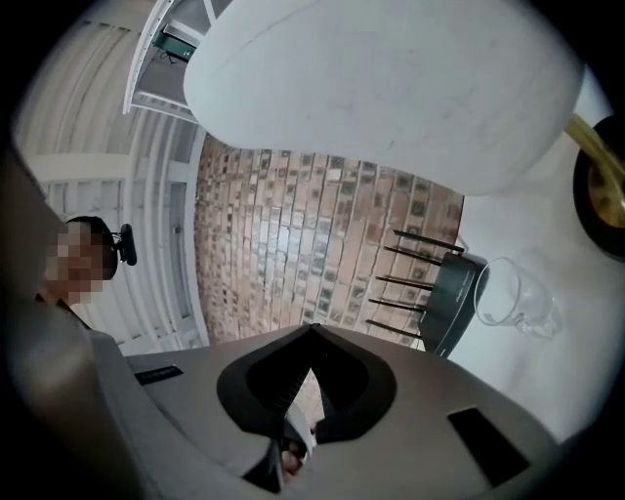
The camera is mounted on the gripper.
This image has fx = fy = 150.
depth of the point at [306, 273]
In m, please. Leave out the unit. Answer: 0.737
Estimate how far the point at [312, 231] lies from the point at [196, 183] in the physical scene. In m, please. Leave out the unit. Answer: 1.330
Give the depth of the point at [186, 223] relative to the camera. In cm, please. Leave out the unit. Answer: 133.4
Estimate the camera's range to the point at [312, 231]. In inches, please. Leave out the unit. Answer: 27.0
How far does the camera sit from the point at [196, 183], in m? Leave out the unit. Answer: 1.134
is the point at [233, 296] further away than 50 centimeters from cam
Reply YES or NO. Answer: YES.
